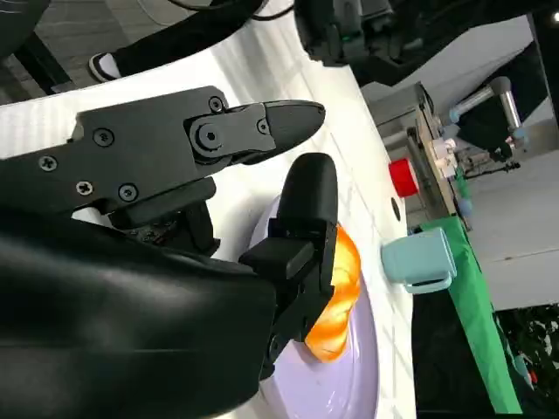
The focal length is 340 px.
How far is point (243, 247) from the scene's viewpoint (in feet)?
0.79

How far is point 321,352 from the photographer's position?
256mm
